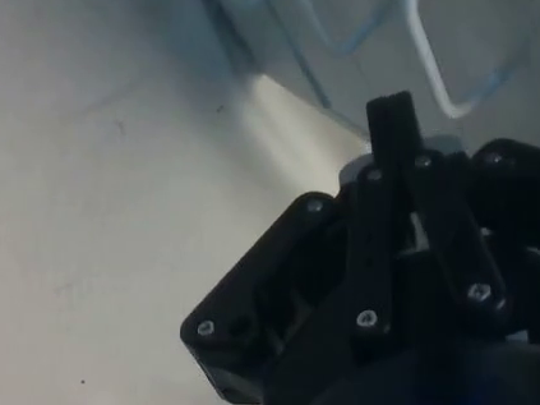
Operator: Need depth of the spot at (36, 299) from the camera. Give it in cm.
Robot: Roughly 59 centimeters
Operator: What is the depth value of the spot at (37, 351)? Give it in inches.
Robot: Roughly 24 inches
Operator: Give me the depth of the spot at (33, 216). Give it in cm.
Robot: Roughly 55 centimeters
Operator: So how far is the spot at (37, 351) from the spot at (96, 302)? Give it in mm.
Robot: Roughly 58 millimeters
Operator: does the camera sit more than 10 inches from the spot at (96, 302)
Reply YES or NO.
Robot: YES
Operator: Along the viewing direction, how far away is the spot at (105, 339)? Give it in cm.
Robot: Roughly 64 centimeters
